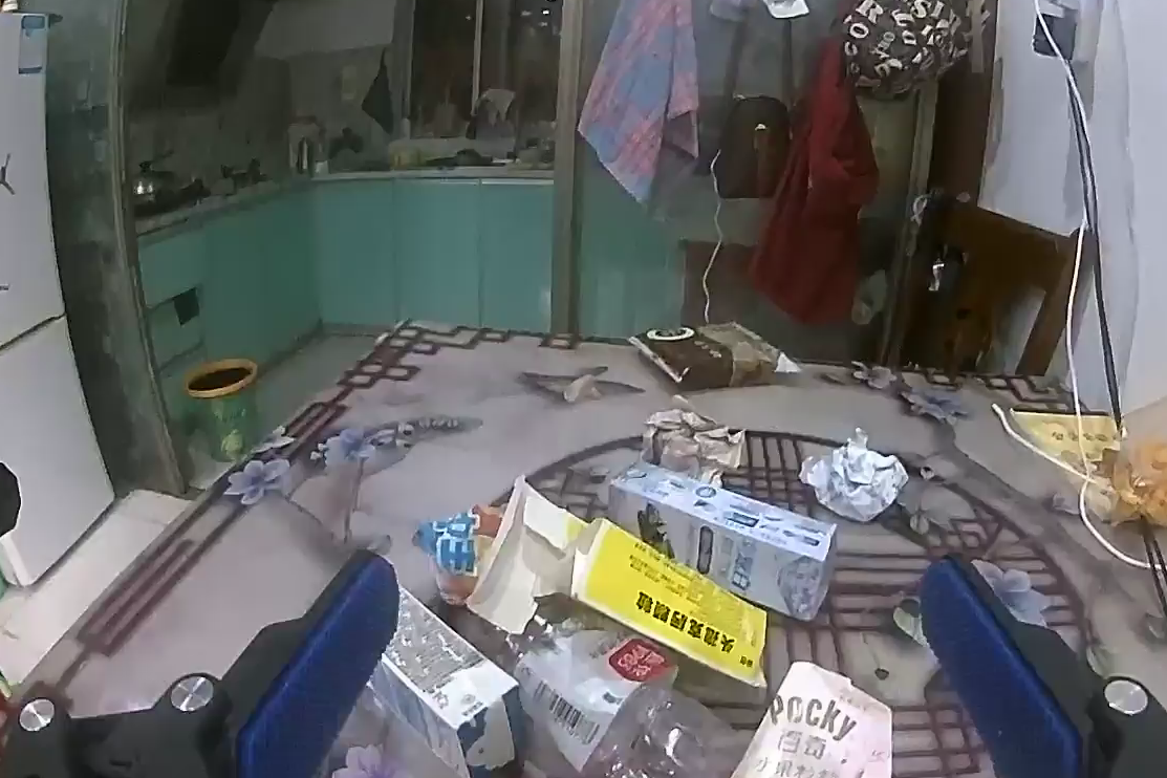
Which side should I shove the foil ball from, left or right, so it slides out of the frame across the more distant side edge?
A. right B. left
A
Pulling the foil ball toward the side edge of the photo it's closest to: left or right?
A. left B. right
B
